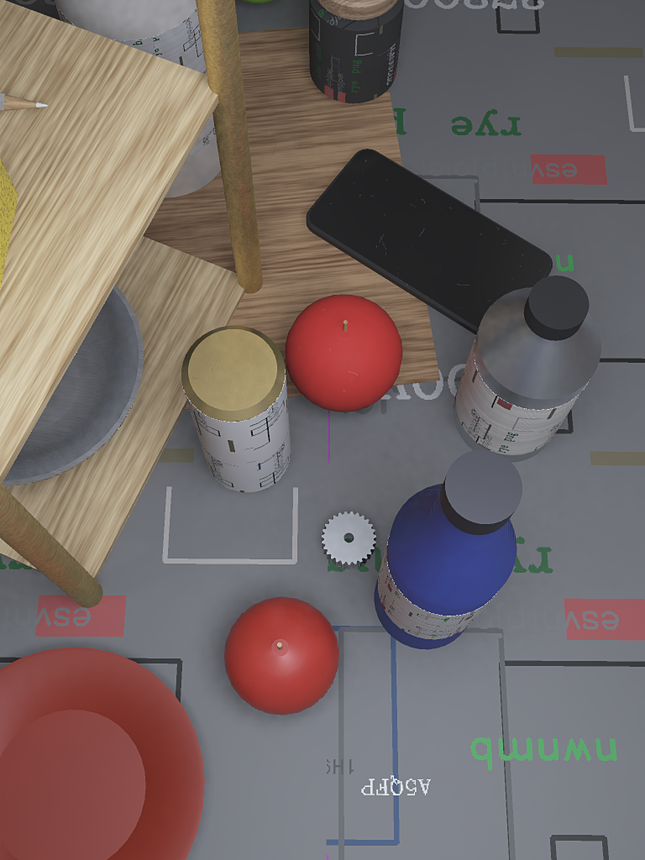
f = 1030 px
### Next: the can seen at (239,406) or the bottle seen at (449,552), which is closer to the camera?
the bottle

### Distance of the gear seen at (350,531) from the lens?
24 in

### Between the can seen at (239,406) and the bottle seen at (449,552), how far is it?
5 in

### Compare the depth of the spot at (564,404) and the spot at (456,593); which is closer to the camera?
the spot at (456,593)

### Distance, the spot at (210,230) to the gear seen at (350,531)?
9 in

